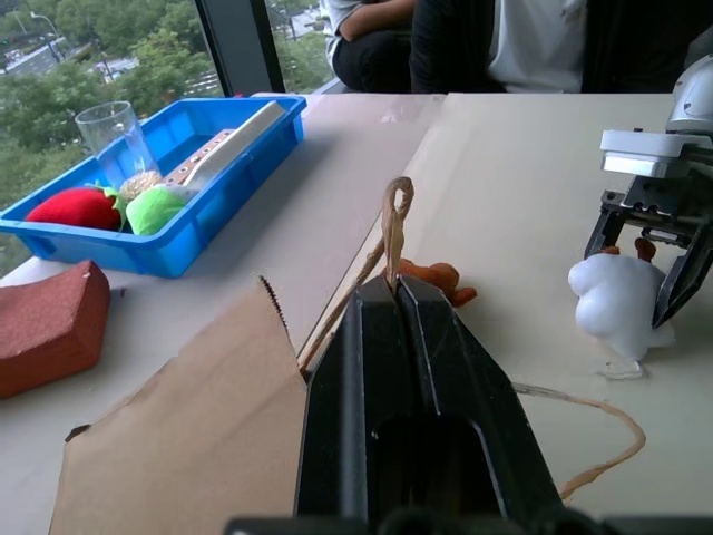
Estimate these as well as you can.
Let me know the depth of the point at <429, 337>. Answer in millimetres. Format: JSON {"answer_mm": 69}
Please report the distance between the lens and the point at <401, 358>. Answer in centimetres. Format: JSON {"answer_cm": 6.6}
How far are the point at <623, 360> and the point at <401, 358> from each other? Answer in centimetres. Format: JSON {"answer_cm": 28.1}
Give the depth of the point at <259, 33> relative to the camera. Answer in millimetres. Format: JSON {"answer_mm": 1082}
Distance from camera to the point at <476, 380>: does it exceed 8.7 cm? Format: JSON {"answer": false}
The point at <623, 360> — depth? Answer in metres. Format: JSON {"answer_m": 0.286}
